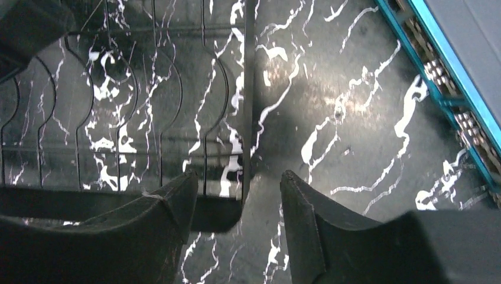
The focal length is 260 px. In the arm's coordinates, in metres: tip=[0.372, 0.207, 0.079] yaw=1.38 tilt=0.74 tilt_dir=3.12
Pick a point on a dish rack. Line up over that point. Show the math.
Dish rack: at (103, 135)
Where the gripper would land: (252, 154)
Offset right in the picture ≈ -0.133 m
Offset up in the picture ≈ 0.014 m
Picture right, in the arm's axes = (cos(yaw), sin(yaw)) = (cos(1.38), sin(1.38)) = (0.190, 0.982)
Picture up, in the arm's axes = (-sin(yaw), cos(yaw)) = (-0.982, 0.190)
Move = offset right · picture right + offset up · picture up = -0.133 · (0.190, 0.982) + 0.014 · (-0.982, 0.190) = (-0.039, -0.128) m
Goal = tip + move = (0.372, 0.207) + (-0.039, -0.128) = (0.333, 0.079) m
Distance to move = √((-0.039)² + (-0.128)²) = 0.134 m
Already lined up (within 0.02 m)? 0.134 ≥ 0.02, so no
